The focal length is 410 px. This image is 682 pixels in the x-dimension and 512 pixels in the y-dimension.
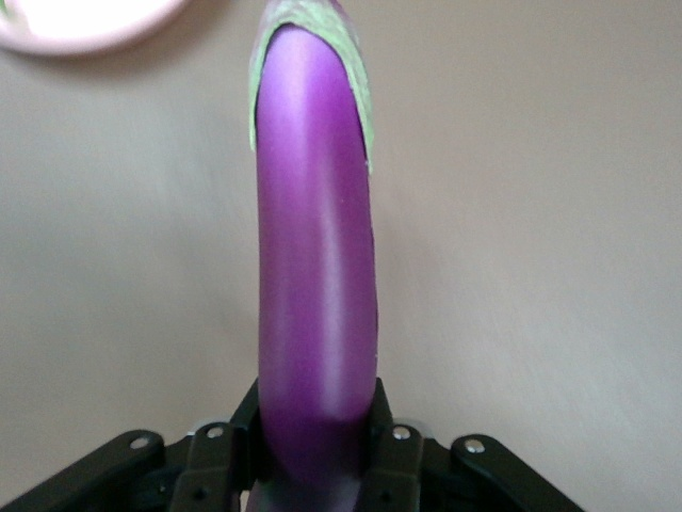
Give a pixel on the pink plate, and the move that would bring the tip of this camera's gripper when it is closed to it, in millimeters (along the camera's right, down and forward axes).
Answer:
(75, 21), offset (-156, -210, 89)

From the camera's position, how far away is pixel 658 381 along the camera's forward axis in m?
0.256

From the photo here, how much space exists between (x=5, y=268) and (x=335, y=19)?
25.7cm

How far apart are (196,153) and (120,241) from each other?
73mm

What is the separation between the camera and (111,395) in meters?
0.247

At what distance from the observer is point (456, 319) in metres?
0.257

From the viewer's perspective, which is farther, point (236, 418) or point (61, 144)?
point (61, 144)

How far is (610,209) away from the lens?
10.46 inches

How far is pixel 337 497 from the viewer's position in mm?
123

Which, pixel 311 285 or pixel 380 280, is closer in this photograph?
pixel 311 285

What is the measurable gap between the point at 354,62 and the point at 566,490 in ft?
0.884

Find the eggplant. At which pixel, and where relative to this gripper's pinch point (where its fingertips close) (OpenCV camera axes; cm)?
[317, 267], offset (0.3, -6.0, -4.7)

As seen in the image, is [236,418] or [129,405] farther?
[129,405]

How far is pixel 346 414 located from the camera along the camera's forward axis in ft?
0.399

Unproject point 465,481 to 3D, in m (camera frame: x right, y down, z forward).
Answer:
(0.030, 0.055, 0.103)

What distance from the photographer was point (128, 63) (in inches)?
10.43

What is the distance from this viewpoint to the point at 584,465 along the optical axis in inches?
9.85

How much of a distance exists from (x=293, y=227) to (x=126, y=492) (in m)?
0.079

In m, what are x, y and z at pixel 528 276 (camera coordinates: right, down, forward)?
(0.116, 0.010, 0.260)
